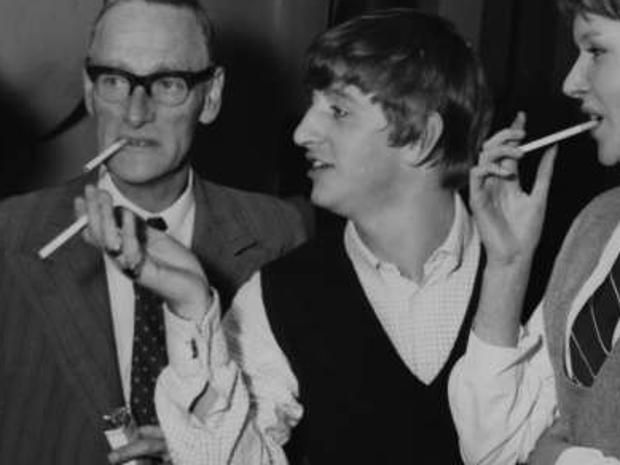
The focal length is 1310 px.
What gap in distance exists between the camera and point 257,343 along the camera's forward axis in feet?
7.34

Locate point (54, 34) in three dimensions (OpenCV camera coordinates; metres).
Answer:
(-0.57, -0.44, 2.94)

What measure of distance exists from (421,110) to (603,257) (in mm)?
499

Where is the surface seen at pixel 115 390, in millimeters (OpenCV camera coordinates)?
(-329, 268, 2201)

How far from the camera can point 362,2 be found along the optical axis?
195 inches

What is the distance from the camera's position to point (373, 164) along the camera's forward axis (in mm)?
2278

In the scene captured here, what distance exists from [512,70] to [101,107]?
5.74 m

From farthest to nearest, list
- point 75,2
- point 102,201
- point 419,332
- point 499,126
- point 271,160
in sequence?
point 499,126
point 271,160
point 75,2
point 419,332
point 102,201

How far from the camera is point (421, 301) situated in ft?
7.24

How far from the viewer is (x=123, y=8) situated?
94.2 inches

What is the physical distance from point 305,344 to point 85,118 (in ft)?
4.06

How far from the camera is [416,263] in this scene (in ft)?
7.47

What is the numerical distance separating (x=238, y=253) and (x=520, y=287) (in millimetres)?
656

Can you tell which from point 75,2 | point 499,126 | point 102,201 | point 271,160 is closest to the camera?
point 102,201

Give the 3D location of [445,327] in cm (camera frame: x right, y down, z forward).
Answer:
(22, 16, 219)

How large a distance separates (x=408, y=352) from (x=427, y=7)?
4553 mm

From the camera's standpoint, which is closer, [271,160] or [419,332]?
[419,332]

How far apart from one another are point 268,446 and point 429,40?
82 centimetres

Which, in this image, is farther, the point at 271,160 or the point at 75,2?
the point at 271,160

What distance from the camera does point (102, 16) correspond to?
243 cm

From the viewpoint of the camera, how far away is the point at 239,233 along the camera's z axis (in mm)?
2470

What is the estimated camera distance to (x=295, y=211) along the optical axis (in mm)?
2625
